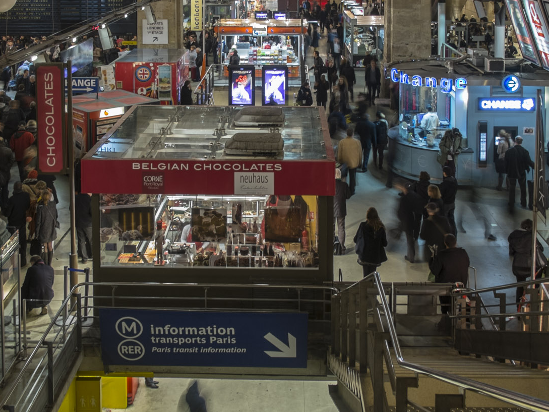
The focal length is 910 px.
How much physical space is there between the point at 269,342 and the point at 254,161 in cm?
202

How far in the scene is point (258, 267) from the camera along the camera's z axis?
1050cm

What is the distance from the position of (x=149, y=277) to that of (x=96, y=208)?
1.01 meters

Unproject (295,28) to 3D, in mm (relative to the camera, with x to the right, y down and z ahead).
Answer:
(804, -6751, 34642)

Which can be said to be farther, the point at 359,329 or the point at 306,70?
the point at 306,70

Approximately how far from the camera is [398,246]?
50.5 feet

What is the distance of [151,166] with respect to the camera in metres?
10.2

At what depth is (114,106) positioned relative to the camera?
19074 mm

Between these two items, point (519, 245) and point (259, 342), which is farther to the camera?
point (519, 245)

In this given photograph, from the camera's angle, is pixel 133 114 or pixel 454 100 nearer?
pixel 133 114

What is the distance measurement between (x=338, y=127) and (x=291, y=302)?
11554 mm

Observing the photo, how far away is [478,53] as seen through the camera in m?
20.6

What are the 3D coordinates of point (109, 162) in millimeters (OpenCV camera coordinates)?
(-1851, -485, 10159)

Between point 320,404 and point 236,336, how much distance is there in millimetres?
2194

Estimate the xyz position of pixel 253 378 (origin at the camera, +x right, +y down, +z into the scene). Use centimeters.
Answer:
(-22, 188, 988)

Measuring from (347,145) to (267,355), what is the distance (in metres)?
8.04

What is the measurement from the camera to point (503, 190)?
19.2m

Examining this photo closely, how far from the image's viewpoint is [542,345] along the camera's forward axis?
7.74 metres

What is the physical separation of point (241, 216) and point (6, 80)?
2228 centimetres

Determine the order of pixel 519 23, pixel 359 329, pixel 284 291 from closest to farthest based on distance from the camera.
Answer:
pixel 359 329, pixel 284 291, pixel 519 23

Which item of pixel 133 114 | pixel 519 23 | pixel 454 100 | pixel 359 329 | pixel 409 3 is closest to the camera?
pixel 359 329

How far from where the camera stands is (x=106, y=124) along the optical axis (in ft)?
62.5

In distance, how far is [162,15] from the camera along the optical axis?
3055 cm
